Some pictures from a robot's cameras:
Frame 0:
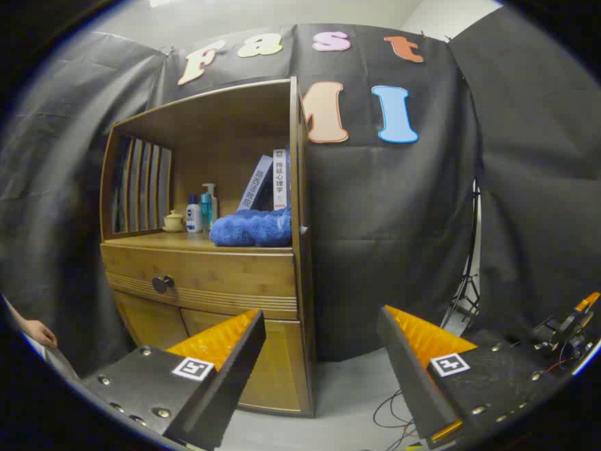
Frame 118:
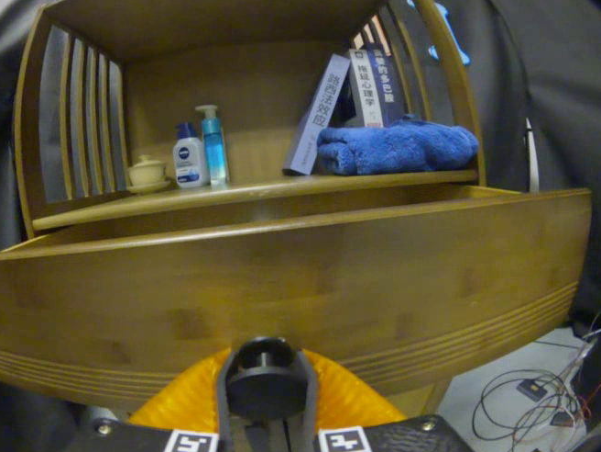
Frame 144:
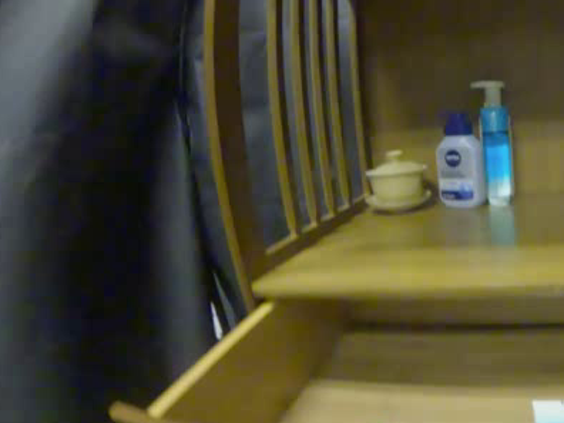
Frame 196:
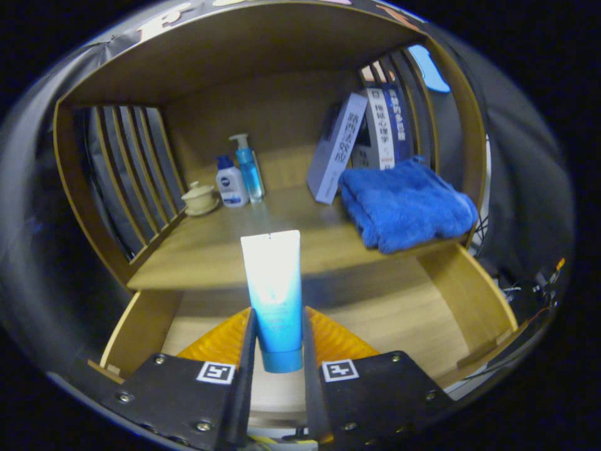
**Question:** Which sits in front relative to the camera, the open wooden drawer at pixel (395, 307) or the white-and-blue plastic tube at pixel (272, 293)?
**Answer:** the white-and-blue plastic tube

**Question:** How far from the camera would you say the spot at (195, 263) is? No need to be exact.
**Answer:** The spot at (195, 263) sits about 275 mm away.

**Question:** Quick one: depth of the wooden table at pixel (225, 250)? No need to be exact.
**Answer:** Around 301 mm.

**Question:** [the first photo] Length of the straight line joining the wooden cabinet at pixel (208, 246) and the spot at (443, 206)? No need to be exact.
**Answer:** Roughly 820 mm in a straight line.

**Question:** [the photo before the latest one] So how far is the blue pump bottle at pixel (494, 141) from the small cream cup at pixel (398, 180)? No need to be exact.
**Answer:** 142 mm or so.

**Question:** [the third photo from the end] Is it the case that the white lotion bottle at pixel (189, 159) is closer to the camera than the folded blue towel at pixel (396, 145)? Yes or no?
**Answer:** No

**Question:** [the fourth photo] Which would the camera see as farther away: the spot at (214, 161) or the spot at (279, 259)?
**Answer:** That's the spot at (214, 161).

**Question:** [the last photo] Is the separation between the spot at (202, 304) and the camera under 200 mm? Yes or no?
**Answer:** No

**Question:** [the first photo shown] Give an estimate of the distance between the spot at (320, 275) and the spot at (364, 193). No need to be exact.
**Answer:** It comes to 381 mm.

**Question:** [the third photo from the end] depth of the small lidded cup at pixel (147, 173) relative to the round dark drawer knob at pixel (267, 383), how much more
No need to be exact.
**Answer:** Estimated 412 mm.

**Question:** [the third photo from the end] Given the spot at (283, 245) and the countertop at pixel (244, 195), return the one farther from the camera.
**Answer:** The countertop at pixel (244, 195) is deeper.

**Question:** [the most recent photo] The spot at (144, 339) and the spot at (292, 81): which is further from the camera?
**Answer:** The spot at (292, 81) lies farther out.

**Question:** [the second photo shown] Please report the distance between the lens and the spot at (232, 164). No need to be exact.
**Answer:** Maybe 634 mm.

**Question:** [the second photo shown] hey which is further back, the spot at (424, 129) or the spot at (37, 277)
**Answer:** That's the spot at (424, 129).

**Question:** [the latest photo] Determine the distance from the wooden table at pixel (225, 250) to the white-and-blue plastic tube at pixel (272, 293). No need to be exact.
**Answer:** Estimated: 208 mm.

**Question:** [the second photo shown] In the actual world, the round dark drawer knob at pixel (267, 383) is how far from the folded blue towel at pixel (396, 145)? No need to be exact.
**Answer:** approx 287 mm

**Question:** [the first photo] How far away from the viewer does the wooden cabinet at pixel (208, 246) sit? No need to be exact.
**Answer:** Around 435 mm.

